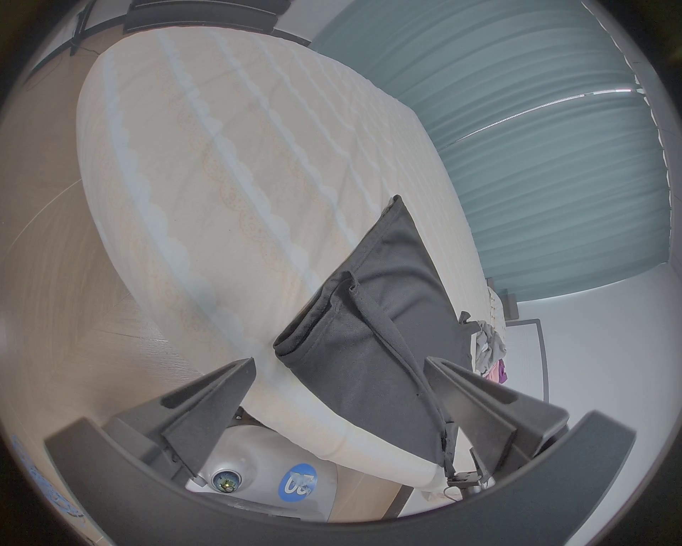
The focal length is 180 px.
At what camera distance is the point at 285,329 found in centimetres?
13.7

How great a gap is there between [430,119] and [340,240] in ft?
5.45

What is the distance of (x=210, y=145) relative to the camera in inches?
4.43

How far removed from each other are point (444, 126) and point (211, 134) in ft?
5.58

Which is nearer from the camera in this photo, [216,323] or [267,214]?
[216,323]

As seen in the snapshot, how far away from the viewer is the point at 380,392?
0.19m

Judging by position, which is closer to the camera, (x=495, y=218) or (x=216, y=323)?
(x=216, y=323)

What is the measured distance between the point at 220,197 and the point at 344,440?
260mm

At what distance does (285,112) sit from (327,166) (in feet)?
0.29

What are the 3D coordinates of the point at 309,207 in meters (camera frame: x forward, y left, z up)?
(0.174, 0.030, 0.065)

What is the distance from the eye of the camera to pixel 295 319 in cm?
14.3

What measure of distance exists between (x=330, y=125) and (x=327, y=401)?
34.9 cm

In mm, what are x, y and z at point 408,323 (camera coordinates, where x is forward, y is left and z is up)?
(254, -100, -73)

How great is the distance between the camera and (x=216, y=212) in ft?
0.38

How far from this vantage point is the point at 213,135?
115 mm

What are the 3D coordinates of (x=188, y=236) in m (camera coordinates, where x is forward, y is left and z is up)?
(0.101, 0.101, 0.025)

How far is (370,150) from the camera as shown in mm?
298

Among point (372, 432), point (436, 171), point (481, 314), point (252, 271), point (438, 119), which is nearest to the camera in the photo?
point (252, 271)

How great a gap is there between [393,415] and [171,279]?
0.27m

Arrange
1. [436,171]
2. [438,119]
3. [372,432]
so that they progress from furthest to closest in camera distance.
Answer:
[438,119]
[436,171]
[372,432]

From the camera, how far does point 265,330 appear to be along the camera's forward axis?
0.418 ft

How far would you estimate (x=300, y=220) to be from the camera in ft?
0.54
